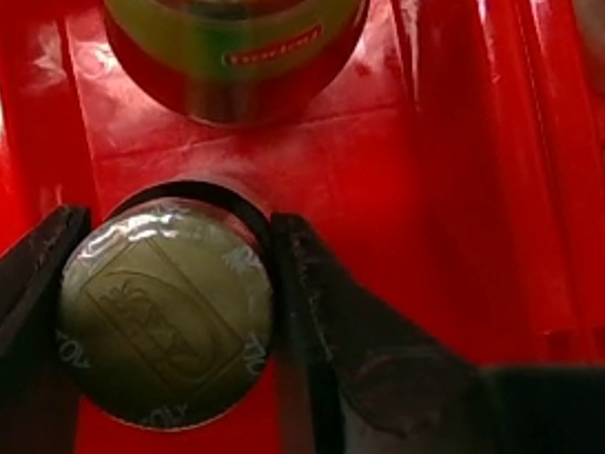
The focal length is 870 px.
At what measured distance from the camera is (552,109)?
0.187 meters

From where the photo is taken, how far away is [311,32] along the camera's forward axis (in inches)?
4.56

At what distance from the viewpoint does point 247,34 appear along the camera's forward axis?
10.6 cm

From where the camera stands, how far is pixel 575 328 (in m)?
0.192

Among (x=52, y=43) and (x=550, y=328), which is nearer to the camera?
(x=550, y=328)

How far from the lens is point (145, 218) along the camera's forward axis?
0.116 meters

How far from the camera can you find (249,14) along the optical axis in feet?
0.313

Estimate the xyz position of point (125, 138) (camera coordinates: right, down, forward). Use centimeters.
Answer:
(-5.3, -2.6, 25.4)

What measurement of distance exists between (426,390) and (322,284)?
3.3 cm

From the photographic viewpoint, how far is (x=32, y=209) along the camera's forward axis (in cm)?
18.5

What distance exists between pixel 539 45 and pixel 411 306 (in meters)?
0.101

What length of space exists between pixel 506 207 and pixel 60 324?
11.0cm

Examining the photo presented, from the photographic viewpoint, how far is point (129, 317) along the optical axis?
114 millimetres

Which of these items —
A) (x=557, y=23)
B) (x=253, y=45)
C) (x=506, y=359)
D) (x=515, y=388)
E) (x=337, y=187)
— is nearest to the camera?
(x=515, y=388)

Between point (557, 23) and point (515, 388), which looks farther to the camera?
point (557, 23)

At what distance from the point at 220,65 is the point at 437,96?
11.9 cm

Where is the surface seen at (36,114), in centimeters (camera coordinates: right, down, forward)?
(-6.5, -2.8, 20.6)

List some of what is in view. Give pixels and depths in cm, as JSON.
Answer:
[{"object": "slim bottle", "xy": [169, 315], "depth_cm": 11.5}]
